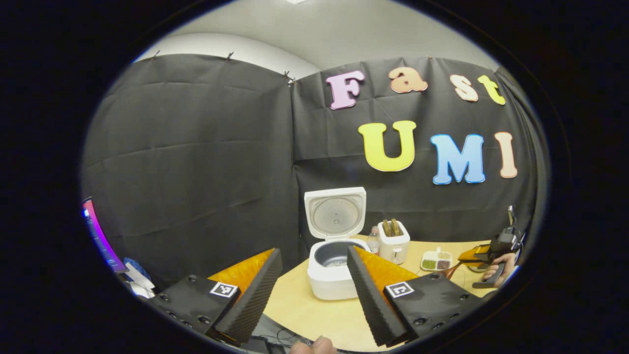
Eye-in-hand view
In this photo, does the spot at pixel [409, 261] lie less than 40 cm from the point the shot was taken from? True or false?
false

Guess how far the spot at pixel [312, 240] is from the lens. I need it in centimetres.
117.6 cm

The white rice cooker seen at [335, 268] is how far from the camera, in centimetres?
43.8 cm

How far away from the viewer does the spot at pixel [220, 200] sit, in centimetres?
73.2 cm

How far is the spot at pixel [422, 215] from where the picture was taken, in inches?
30.3 in

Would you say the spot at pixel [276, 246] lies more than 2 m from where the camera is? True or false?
false

